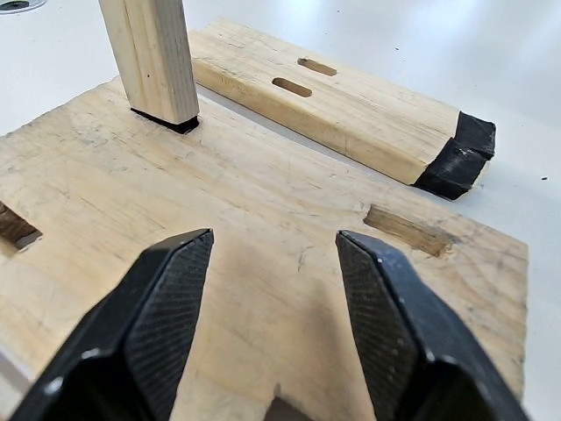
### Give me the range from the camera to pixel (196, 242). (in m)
~0.085 m

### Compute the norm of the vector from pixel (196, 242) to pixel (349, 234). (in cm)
~5.1 cm

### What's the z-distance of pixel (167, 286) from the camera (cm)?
~6.7 cm

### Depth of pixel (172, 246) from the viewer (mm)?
~76 mm

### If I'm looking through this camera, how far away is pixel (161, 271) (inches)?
~2.7 in

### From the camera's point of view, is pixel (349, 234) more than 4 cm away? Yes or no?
yes

